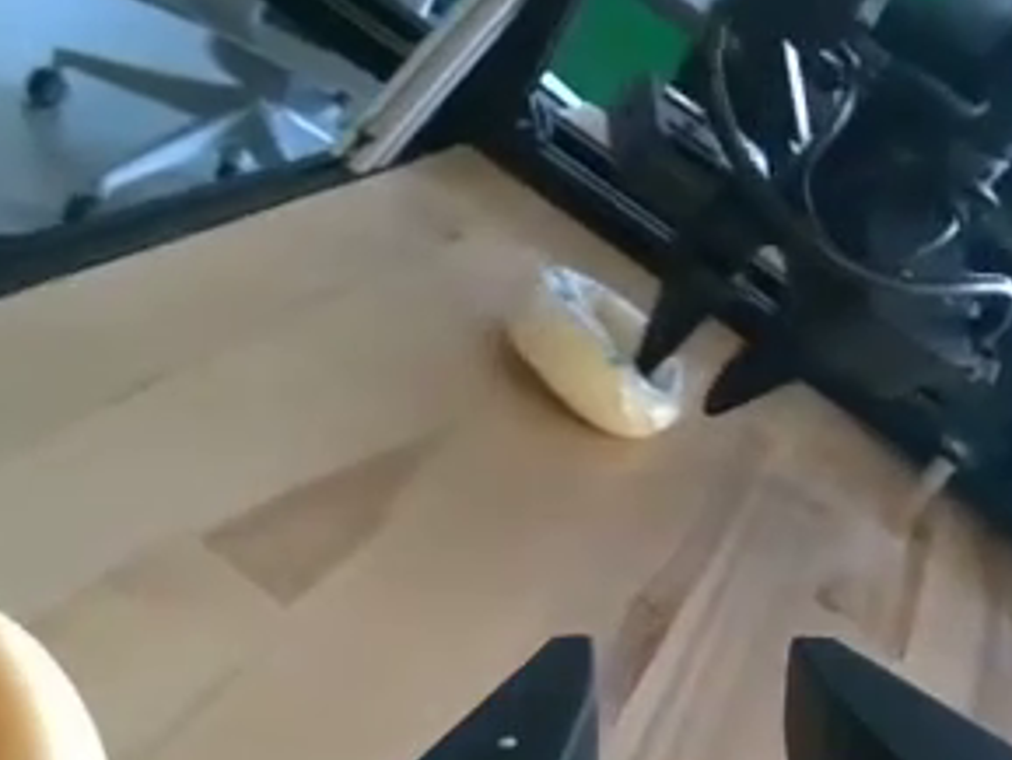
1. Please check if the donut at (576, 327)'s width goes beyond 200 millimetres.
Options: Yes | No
No
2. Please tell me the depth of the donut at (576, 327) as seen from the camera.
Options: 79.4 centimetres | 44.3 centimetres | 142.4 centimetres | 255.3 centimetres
44.3 centimetres
